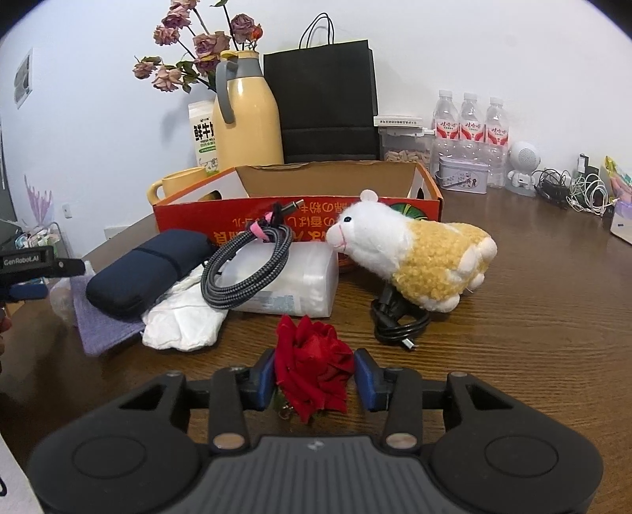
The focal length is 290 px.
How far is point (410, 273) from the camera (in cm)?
19.0
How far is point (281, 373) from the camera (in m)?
0.115
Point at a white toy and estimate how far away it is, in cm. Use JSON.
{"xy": [431, 261], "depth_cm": 18.0}
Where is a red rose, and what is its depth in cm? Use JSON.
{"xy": [312, 361], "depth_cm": 12.2}
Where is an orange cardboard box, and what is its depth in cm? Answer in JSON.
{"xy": [328, 186], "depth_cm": 48.2}
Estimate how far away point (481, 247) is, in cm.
19.3
